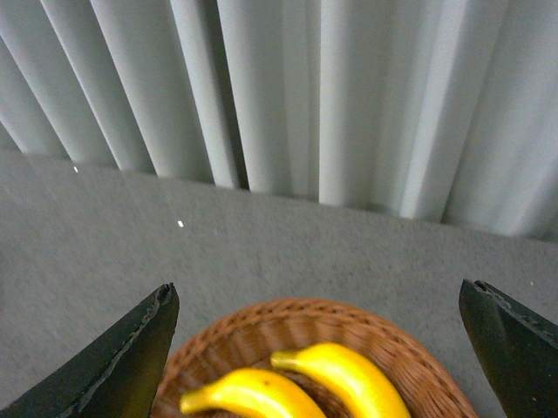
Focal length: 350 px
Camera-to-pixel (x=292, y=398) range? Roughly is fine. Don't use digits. Twenty-seven centimetres.
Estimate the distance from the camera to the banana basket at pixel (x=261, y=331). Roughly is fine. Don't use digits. Thirty-one centimetres.
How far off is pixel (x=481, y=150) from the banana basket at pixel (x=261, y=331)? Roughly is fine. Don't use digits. Thirty-two centimetres.
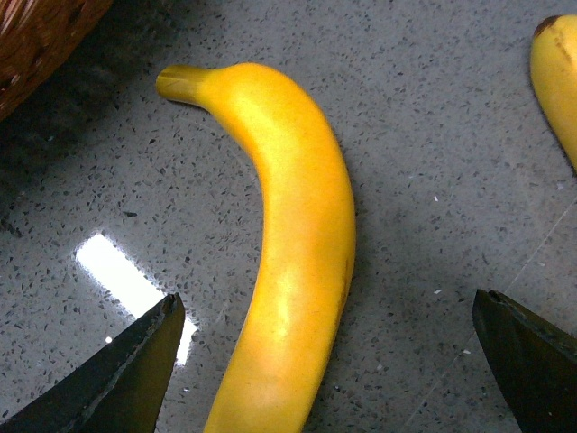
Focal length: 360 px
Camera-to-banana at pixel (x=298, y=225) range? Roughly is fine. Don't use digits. Thirteen centimetres.
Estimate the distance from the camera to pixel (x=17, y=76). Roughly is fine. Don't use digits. Fifteen centimetres.
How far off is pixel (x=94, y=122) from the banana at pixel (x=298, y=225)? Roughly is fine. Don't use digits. Twelve centimetres.
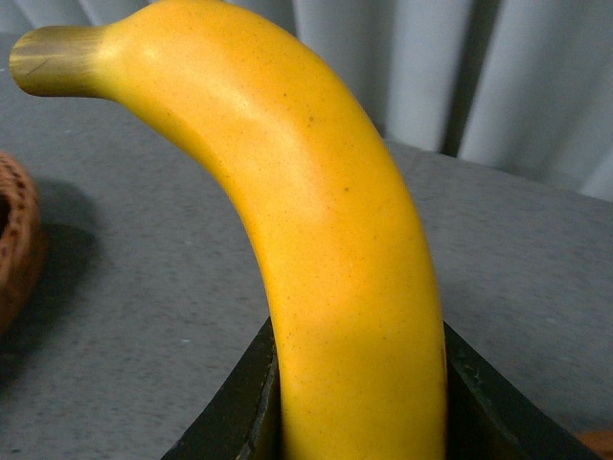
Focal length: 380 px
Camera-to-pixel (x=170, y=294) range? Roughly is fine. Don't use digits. Thirty-three centimetres.
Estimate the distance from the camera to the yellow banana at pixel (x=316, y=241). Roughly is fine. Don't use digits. Seven centimetres.
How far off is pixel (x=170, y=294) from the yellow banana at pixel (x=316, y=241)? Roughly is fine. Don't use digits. Twenty-nine centimetres.
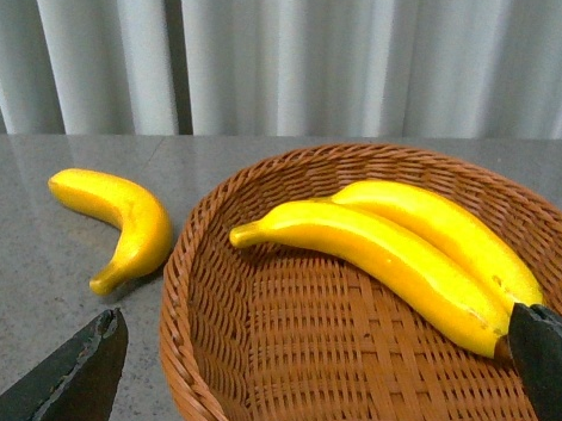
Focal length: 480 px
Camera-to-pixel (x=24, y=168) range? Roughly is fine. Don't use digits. Fifty-four centimetres.
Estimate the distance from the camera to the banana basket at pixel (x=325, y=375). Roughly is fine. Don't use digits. Twenty-eight centimetres.
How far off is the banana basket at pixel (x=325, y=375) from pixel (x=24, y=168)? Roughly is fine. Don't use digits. Forty-four centimetres.
